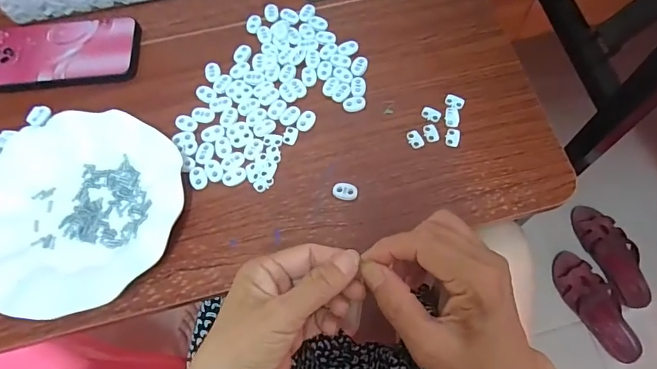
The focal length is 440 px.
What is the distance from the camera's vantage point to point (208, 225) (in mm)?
407

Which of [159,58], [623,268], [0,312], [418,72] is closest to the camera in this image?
[0,312]

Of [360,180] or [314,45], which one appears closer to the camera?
[360,180]

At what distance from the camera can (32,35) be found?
504 mm

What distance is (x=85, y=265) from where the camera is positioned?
39.2 cm

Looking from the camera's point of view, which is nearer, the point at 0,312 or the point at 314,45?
the point at 0,312

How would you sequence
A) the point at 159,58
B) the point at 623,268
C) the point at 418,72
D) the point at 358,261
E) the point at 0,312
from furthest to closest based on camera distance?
1. the point at 623,268
2. the point at 159,58
3. the point at 418,72
4. the point at 0,312
5. the point at 358,261

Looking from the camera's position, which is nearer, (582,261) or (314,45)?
(314,45)

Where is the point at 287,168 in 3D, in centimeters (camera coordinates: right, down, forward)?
(-3.8, -1.6, 42.4)

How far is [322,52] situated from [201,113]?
140 millimetres

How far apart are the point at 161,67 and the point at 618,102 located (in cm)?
49.0

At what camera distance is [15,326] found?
380mm

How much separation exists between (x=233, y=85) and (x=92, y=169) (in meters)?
0.15

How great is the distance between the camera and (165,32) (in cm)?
51.0

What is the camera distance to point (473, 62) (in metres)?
0.45

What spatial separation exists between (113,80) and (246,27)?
0.15m

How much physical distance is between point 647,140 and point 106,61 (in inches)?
53.86

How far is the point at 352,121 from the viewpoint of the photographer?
43.7 centimetres

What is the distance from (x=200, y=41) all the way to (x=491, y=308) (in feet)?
1.37

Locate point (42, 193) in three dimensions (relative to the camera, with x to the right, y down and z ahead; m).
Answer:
(-0.262, 0.009, 0.425)

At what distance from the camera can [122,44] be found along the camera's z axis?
48.4 centimetres

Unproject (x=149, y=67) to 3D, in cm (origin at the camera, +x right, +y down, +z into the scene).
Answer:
(-19.2, -12.7, 49.0)

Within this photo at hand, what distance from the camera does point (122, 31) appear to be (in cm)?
49.2
